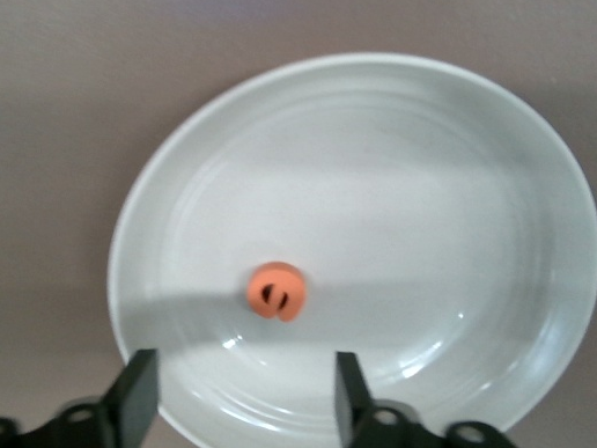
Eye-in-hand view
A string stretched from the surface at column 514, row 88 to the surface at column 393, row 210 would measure 68 mm.
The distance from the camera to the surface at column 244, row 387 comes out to 218 mm.
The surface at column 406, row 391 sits 227 mm from the camera.
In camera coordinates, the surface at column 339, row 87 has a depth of 164 mm.
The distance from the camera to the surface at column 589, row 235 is 182 mm.
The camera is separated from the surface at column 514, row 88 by 181 mm.
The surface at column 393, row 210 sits 192 mm from the camera.
